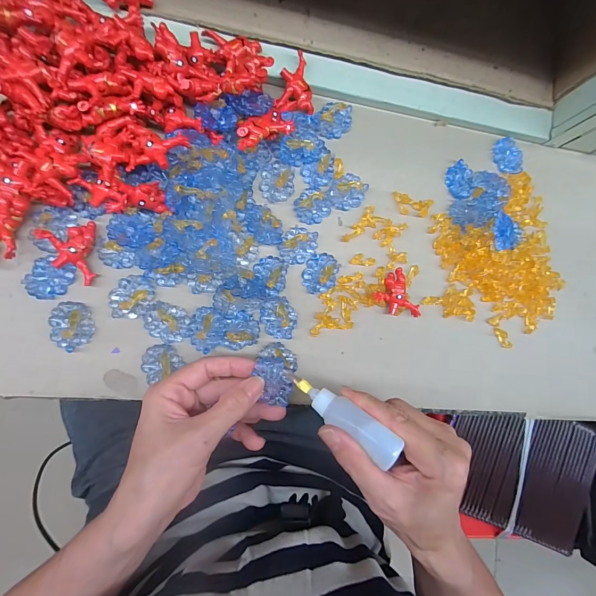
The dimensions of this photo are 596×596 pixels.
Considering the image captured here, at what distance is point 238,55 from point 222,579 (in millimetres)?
400

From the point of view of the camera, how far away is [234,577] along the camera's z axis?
0.747ft

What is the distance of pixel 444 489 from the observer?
19.5 centimetres

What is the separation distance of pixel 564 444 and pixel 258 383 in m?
0.673

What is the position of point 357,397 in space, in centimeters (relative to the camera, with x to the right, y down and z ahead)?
(4.0, 6.8, 22.1)

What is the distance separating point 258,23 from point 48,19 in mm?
158

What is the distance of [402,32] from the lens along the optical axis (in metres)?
0.303

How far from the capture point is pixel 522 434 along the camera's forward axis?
568mm

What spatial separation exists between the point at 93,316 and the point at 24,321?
50mm

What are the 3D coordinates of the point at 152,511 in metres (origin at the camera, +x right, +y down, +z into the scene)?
(-0.089, 0.131, 0.201)

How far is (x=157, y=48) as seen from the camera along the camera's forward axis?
0.253 metres

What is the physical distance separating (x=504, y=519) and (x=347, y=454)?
1.842 ft

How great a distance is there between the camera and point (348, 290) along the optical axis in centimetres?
30.3

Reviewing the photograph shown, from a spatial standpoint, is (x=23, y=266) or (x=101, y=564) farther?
(x=23, y=266)

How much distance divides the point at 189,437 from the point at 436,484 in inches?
6.05

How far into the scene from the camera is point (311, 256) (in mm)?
301

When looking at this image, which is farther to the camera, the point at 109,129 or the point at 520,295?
the point at 520,295

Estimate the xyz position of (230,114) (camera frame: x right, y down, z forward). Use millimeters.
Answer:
(-57, -153, 272)

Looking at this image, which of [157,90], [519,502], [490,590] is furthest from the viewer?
[519,502]

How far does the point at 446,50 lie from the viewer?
312 mm

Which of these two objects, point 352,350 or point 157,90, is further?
point 352,350

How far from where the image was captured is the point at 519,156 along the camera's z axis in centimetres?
33.9

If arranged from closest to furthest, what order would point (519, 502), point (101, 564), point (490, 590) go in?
point (101, 564) < point (490, 590) < point (519, 502)
